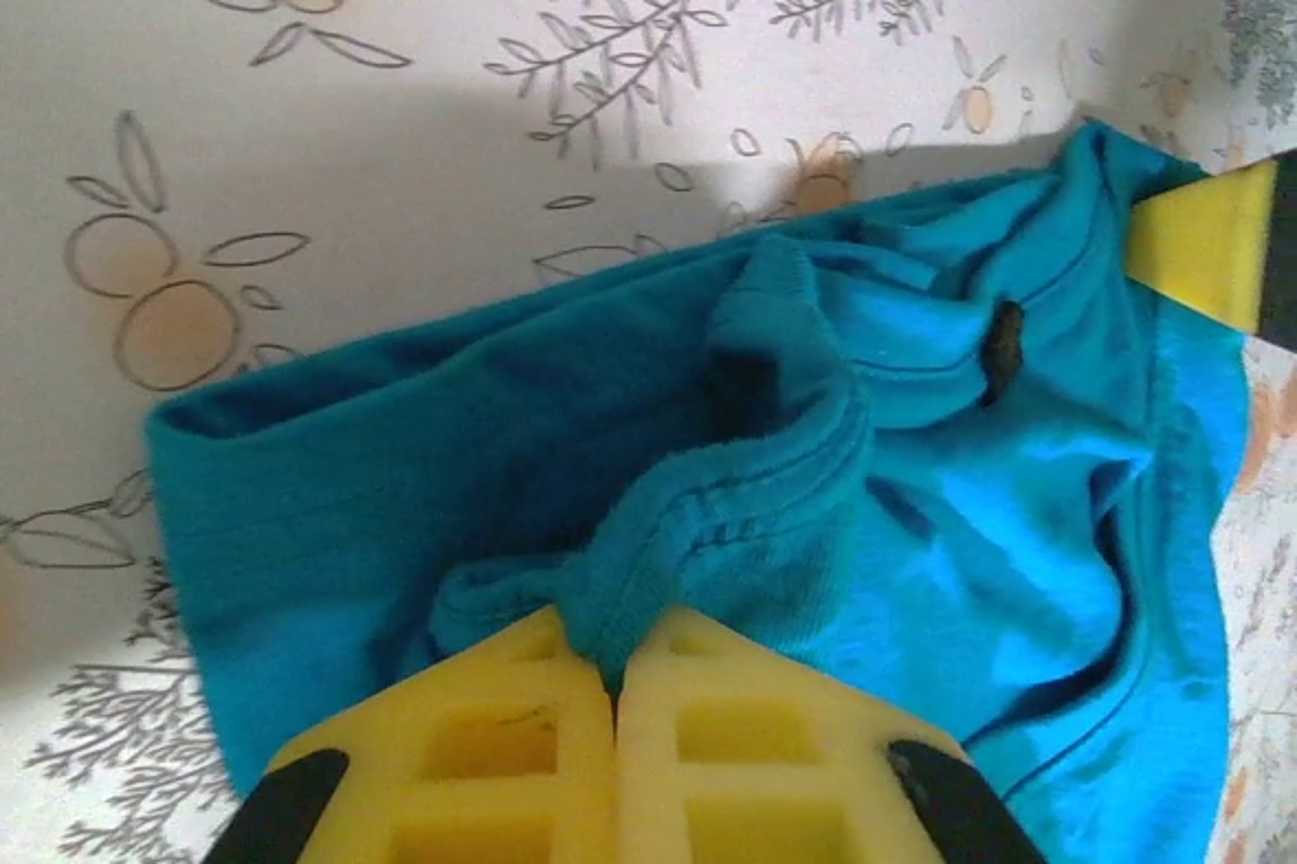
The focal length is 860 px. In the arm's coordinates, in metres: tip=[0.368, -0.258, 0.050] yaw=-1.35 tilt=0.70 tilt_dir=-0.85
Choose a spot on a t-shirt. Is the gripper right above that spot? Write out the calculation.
T-shirt: pixel (770, 469)
Going straight down, the gripper lands at: (527, 592)
Offset right in the picture ≈ 0.018 m
Offset up in the picture ≈ 0.019 m
Picture right, in the arm's axes = (cos(yaw), sin(yaw)) = (cos(-1.35), sin(-1.35)) = (0.219, -0.976)
Picture up, in the arm's axes = (-sin(yaw), cos(yaw)) = (0.976, 0.219)
Move = offset right × picture right + offset up × picture up = 0.018 × (0.219, -0.976) + 0.019 × (0.976, 0.219) = (0.022, -0.013) m
Target = tip + move = (0.368, -0.258) + (0.022, -0.013) = (0.390, -0.271) m
Length of the move = √(0.022² + (-0.013)²) = 0.026 m
Lined up (within 0.02 m)? 0.026 ≥ 0.02, so no
